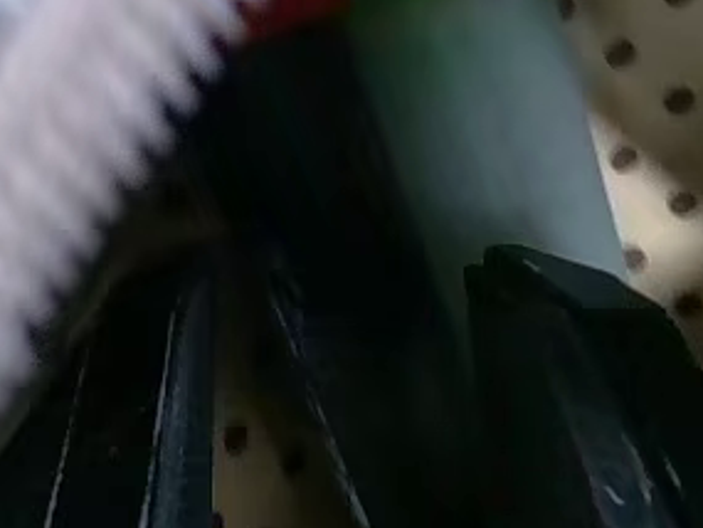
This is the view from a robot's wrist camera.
Q1. Say the depth of the surface at [18, 497].
a) 39 mm
b) 63 mm
A1. b) 63 mm

Q2. Say the depth of the surface at [336, 129].
a) 278 mm
b) 53 mm
c) 160 mm
d) 93 mm
A2. d) 93 mm

Q3. Say the depth of the surface at [682, 141].
a) 58 mm
b) 107 mm
A3. b) 107 mm

Q4. Say the depth of the surface at [583, 282].
a) 250 mm
b) 86 mm
c) 146 mm
A4. b) 86 mm

Q5. Say the depth of the surface at [376, 109].
a) 202 mm
b) 442 mm
c) 92 mm
A5. c) 92 mm

Q6. Say the depth of the surface at [351, 20].
a) 129 mm
b) 88 mm
A6. b) 88 mm

Q7. How much distance lies between the surface at [682, 141] and the surface at [316, 304], point to point?
a) 128 mm
b) 89 mm
c) 43 mm
d) 62 mm
A7. c) 43 mm

Q8. Estimate the camera's range to the surface at [316, 304].
a) 147 mm
b) 215 mm
c) 68 mm
d) 100 mm
A8. d) 100 mm

